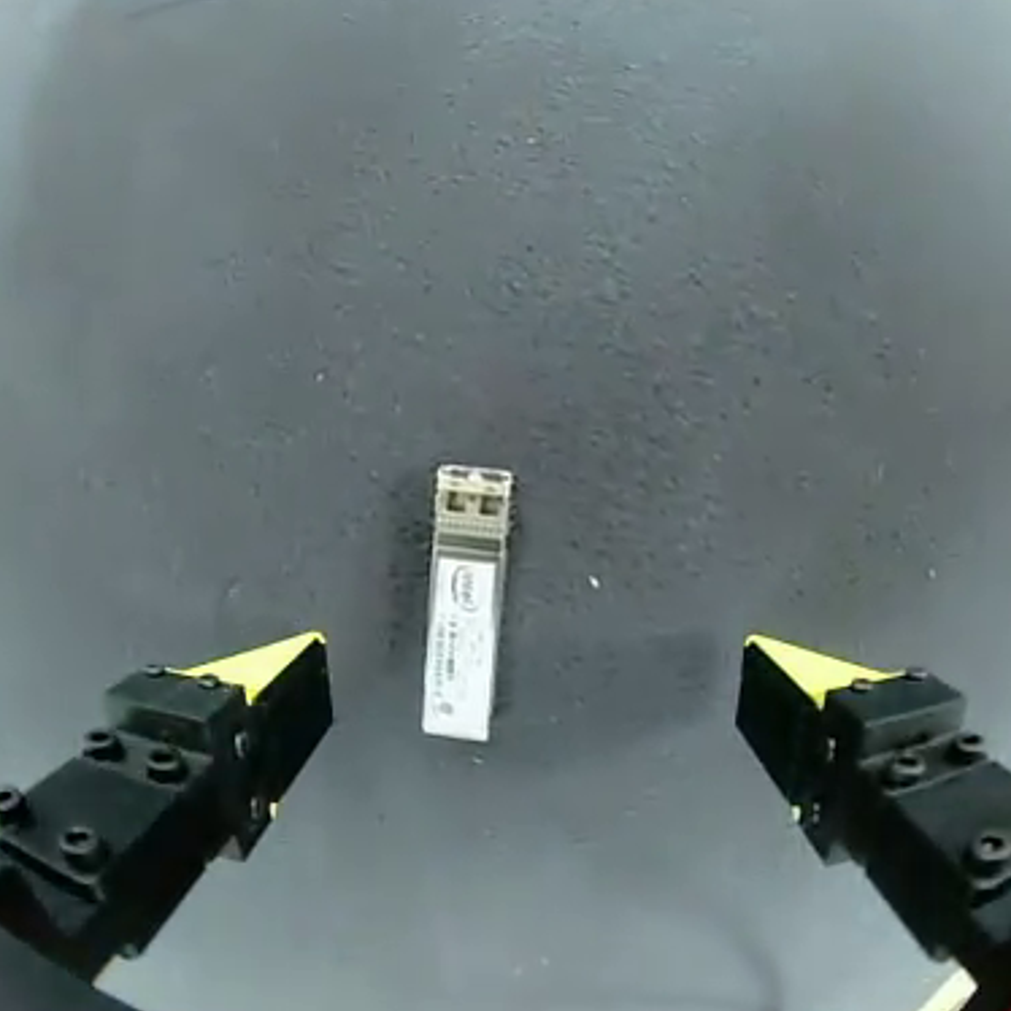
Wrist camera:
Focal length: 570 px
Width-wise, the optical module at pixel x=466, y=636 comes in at 1.4 centimeters.
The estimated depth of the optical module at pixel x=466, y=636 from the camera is 10.4 centimeters.
